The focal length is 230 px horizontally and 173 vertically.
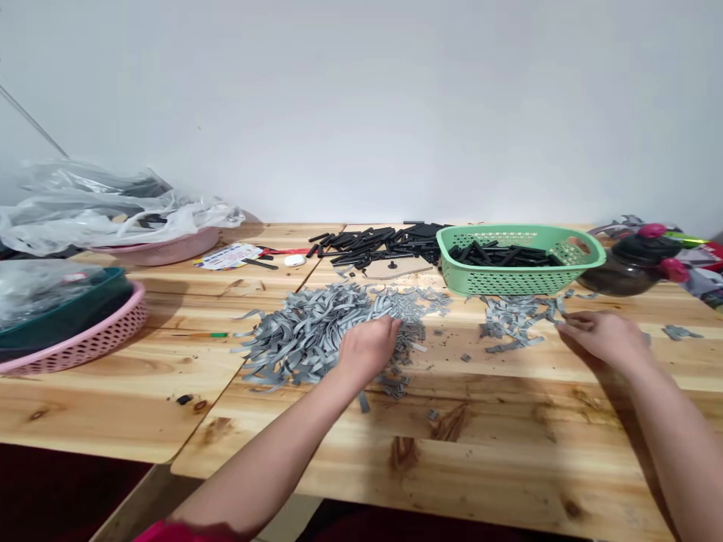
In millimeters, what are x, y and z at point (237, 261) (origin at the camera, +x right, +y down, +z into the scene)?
(-336, -36, 693)

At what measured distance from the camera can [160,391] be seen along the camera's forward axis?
1.258 ft

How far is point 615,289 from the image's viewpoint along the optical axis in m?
0.40

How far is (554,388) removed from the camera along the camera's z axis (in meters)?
0.28

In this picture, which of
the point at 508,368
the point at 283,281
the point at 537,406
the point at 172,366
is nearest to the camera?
the point at 537,406

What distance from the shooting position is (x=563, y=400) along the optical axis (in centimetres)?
27.3

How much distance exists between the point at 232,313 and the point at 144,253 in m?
0.37

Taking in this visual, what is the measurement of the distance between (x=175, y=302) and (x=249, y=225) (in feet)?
1.54

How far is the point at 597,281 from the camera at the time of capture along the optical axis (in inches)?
16.43

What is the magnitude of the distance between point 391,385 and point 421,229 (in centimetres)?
56.9

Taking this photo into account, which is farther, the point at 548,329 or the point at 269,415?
the point at 548,329

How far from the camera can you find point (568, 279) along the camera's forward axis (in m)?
0.37

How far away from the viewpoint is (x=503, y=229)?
49.2 centimetres

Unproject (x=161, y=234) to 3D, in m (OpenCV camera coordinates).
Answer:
(-0.449, -0.112, 0.596)

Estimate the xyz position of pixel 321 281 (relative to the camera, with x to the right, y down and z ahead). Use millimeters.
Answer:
(-88, 33, 558)

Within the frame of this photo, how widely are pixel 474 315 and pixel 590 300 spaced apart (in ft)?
0.78

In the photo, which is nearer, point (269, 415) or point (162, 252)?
point (269, 415)

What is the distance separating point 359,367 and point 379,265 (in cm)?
34.0

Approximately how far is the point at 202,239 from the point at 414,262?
2.009 feet

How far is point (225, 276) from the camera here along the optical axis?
2.066 ft

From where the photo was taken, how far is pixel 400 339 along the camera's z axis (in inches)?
15.19

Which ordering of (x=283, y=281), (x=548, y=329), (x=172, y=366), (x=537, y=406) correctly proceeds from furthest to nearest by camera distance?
(x=283, y=281)
(x=172, y=366)
(x=548, y=329)
(x=537, y=406)

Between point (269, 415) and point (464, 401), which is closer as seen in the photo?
point (464, 401)
